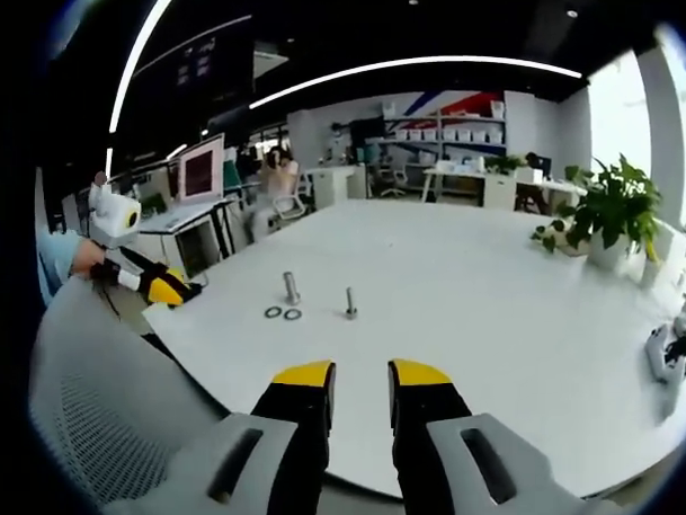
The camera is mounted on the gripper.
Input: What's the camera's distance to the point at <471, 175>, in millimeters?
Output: Close to 2579mm.
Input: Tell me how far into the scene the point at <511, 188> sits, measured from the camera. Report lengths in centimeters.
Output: It's roughly 228.4cm from the lens.
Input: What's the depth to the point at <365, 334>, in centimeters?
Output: I'd estimate 37.9cm.
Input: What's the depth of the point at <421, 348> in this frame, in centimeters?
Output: Somewhere near 33.3cm.
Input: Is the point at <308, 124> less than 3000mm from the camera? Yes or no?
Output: No
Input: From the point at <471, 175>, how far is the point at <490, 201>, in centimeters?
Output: They're about 40.8cm apart.
